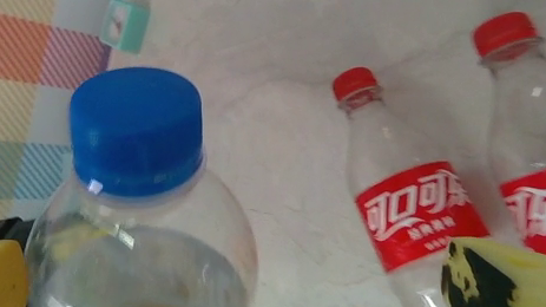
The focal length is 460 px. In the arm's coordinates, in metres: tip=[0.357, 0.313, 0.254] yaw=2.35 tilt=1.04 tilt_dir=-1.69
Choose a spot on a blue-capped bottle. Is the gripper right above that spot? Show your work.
Blue-capped bottle: pixel (143, 255)
Where the gripper would land: (520, 239)
Gap right in the image ≈ -0.024 m
Gap up in the image ≈ 0.001 m
Image right, in the arm's axes = (cos(yaw), sin(yaw)) = (cos(2.35), sin(2.35)) = (-0.703, 0.711)
Image up, in the arm's axes = (-sin(yaw), cos(yaw)) = (-0.711, -0.703)
Move = gap right × image right + gap up × image up = -0.024 × (-0.703, 0.711) + 0.001 × (-0.711, -0.703) = (0.016, -0.018) m
Target = tip + move = (0.357, 0.313) + (0.016, -0.018) = (0.373, 0.295) m
Distance to move = √(0.016² + (-0.018)²) = 0.024 m
Lined up (within 0.02 m)? 0.024 ≥ 0.02, so no
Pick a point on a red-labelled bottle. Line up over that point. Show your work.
Red-labelled bottle: pixel (413, 204)
Where the gripper would land: (520, 239)
Gap right in the image ≈ -0.047 m
Gap up in the image ≈ 0.017 m
Image right, in the arm's axes = (cos(yaw), sin(yaw)) = (cos(2.35), sin(2.35)) = (-0.703, 0.711)
Image up, in the arm's axes = (-sin(yaw), cos(yaw)) = (-0.711, -0.703)
Move = gap right × image right + gap up × image up = -0.047 × (-0.703, 0.711) + 0.017 × (-0.711, -0.703) = (0.021, -0.045) m
Target = tip + move = (0.357, 0.313) + (0.021, -0.045) = (0.378, 0.268) m
Distance to move = √(0.021² + (-0.045)²) = 0.050 m
Lined up before moving (within 0.02 m)? 0.050 ≥ 0.02, so no
